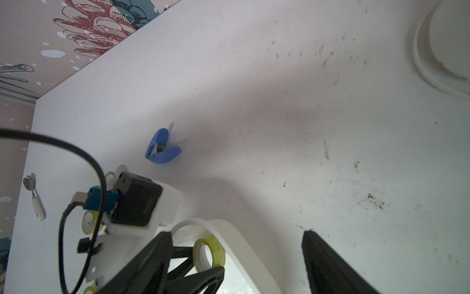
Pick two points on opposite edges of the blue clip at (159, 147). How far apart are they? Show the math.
Real size ≈ 4.8 cm
Endpoints: (152, 138), (169, 161)
Apparent size = √((169 - 152)² + (161 - 138)²) = 29 px
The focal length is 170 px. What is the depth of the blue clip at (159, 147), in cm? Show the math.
Depth = focal length × real size / apparent size = 170 × 4.8 / 29 = 28.1 cm
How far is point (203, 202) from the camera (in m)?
0.256
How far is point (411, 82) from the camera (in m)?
0.182
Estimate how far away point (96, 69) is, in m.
0.458
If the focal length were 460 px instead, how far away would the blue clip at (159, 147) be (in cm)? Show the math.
Depth = focal length × real size / apparent size = 460 × 4.8 / 29 = 76.1 cm
